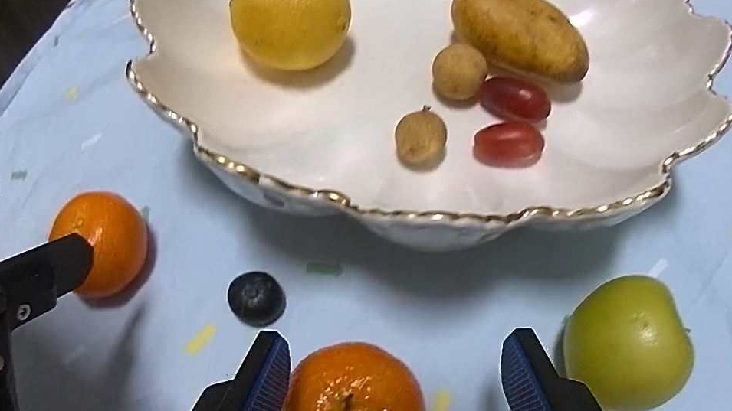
If the lemon near [287, 11] were stacked directly on top of the oblong yellow fruit near [522, 32], which way would the lemon near [287, 11] have to shift sideways in the image: left or right?
Answer:
right
On the horizontal interval spanning the centers of the lemon near [287, 11] and the green fruit near [628, 346], which end, left or right, is the green fruit near [628, 346] at?
Answer:
right
If the green fruit near [628, 346] were picked up and set down right beside the oblong yellow fruit near [522, 32], would it have moved mostly away from the camera or toward the camera?
Answer:
away from the camera
To widen the gap between the blueberry near [257, 298] and the oblong yellow fruit near [522, 32], which way in the picture should the blueberry near [257, 298] be slid, right or left?
Answer:
left
If the robot must push one through a tight opening, which is the riskier choice, the blueberry near [257, 298] or the oblong yellow fruit near [522, 32]?
Answer:
the oblong yellow fruit
